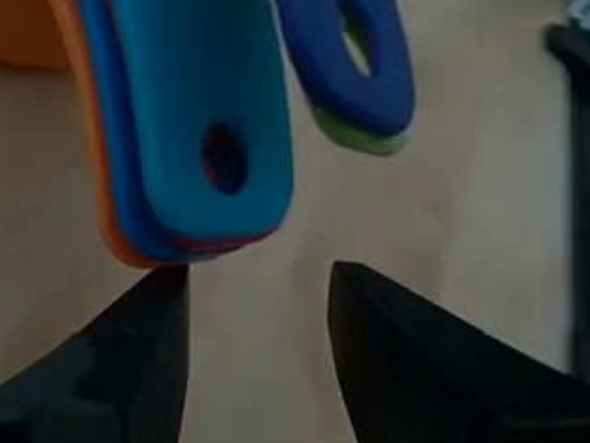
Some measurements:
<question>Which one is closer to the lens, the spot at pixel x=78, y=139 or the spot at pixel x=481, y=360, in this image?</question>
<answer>The spot at pixel x=481, y=360</answer>
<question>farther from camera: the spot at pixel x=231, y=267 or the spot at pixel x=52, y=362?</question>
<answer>The spot at pixel x=231, y=267</answer>
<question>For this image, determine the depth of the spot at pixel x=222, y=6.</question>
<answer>~94 mm</answer>
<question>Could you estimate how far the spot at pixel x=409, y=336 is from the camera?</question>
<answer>~76 mm</answer>
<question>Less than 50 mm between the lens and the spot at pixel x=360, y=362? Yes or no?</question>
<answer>No</answer>
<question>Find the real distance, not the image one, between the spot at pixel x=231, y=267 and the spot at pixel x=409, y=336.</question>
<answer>~90 mm</answer>
